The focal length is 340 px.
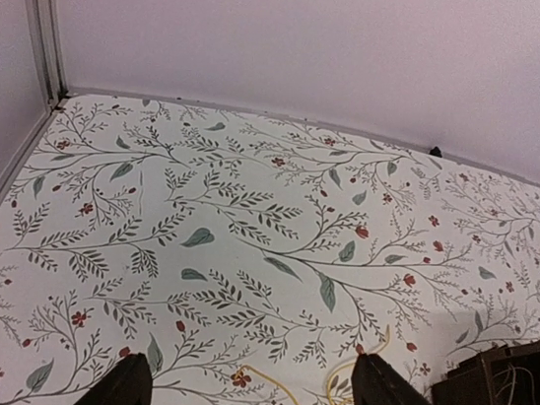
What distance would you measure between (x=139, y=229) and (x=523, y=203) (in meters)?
0.611

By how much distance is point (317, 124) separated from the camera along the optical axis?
485 mm

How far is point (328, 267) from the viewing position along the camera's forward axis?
0.319 metres

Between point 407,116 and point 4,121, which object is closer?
point 4,121

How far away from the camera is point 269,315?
27.4cm

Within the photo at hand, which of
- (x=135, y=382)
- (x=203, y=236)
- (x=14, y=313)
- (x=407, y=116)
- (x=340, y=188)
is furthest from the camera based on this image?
(x=407, y=116)

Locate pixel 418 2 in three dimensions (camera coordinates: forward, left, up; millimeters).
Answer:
(347, -191, 252)

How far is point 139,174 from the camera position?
0.339 metres

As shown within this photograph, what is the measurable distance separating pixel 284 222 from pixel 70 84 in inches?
15.33

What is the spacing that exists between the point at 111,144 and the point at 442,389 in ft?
1.399

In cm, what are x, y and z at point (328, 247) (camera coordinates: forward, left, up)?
(33.4, -5.9, -4.6)

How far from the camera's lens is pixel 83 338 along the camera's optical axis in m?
0.221

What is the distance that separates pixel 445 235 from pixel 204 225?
0.969 feet

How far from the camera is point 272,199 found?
358 millimetres

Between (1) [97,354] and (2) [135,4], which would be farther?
(2) [135,4]

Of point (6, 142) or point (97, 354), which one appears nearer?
point (97, 354)

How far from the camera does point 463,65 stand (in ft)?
1.343

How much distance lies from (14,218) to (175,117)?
23.2cm

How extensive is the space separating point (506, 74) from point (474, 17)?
0.120 metres

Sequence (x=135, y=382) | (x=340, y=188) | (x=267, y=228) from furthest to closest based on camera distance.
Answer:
(x=340, y=188), (x=267, y=228), (x=135, y=382)

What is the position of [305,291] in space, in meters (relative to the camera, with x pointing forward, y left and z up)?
(0.297, -0.033, -0.080)

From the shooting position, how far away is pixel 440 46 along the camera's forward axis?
0.391 metres

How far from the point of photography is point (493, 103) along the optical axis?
1.488 ft
